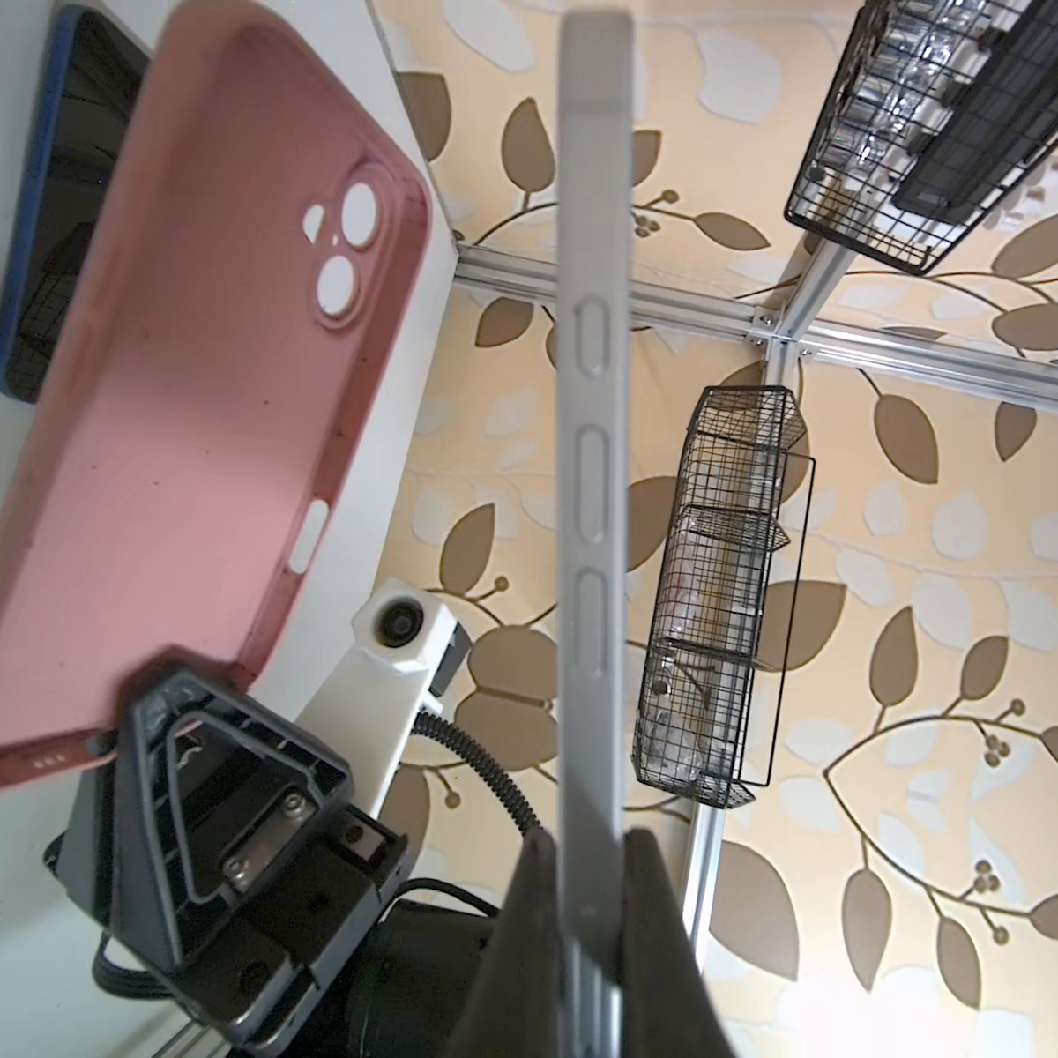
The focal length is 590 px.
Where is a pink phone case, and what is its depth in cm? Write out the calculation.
Pixel: (208, 394)
Edge pixels: (76, 768), (320, 64)
Span in the image = sqrt((320 - 76)^2 + (768 - 64)^2) = 745 px
True span ≈ 15.2 cm
Distance from the camera = focal length * true span / span in the image = 590 * 15.2 / 745 = 12.0 cm
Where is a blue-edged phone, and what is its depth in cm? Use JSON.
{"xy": [96, 63], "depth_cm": 23.9}
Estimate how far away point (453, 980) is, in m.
0.240
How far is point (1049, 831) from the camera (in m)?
0.651
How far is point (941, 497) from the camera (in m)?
0.716
